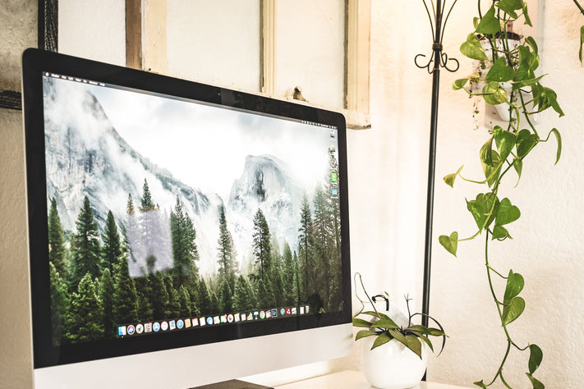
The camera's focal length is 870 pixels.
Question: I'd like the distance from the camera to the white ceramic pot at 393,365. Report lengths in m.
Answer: Roughly 1.54 metres from the viewpoint.

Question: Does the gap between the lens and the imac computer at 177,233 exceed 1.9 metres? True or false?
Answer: False.

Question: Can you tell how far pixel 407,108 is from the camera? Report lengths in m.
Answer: Maybe 1.93 metres.

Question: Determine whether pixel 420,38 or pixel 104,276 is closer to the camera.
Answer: Should be pixel 104,276.

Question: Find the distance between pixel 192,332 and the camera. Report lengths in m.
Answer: The depth is 1.23 metres.

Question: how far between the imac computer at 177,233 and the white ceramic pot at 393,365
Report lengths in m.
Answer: The distance is about 0.50 metres.

